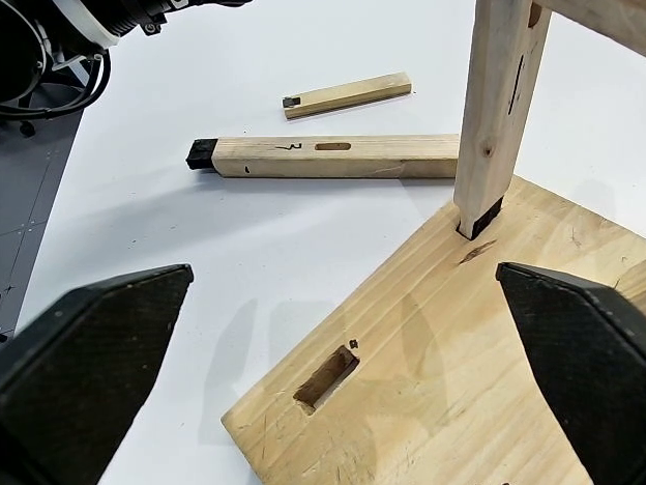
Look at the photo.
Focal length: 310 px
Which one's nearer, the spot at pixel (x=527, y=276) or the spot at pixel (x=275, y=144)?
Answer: the spot at pixel (x=527, y=276)
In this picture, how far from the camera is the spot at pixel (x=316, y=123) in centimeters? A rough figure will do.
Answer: roughly 33 cm
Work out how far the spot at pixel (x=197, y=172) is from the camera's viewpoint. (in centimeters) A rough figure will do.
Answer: roughly 31 cm
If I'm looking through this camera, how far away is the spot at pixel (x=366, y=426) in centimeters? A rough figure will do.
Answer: roughly 14 cm
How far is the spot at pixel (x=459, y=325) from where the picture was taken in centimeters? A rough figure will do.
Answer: roughly 16 cm
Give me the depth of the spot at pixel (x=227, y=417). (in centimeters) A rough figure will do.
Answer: roughly 15 cm
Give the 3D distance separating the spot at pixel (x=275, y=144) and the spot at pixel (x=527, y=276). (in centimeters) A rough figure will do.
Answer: roughly 24 cm
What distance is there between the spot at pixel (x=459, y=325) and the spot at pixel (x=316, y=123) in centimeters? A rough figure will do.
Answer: roughly 25 cm
